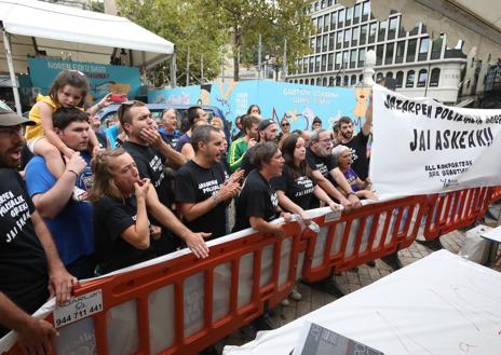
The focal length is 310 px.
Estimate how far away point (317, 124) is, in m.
7.91
